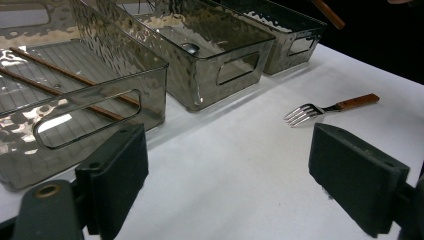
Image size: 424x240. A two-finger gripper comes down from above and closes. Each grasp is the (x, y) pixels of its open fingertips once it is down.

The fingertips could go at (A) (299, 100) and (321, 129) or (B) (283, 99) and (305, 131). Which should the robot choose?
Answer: A

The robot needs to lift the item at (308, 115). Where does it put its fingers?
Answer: [[299, 103], [317, 125]]

